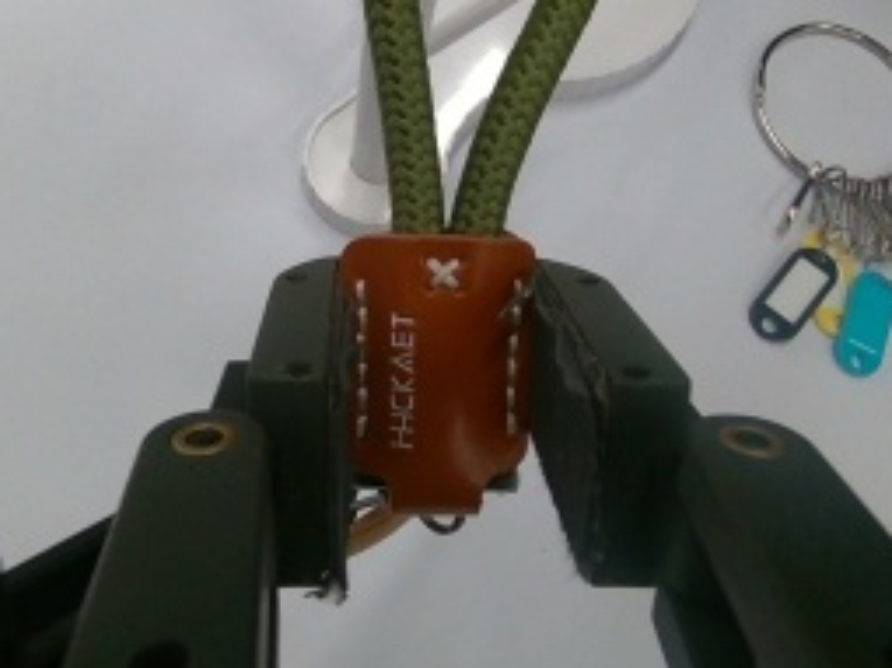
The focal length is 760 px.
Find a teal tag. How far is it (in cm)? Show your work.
Location: (869, 299)
Endpoints: (853, 371), (881, 274)
Size in pixels = √((881 - 853)² + (371 - 274)²) = 101 px
Real size ≈ 4.5 cm
Distance from the camera = focal length × real size / size in pixels = 760 × 4.5 / 101 = 33.9 cm
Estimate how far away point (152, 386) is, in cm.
28.7
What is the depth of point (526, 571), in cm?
28.3
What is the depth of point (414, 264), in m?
0.101
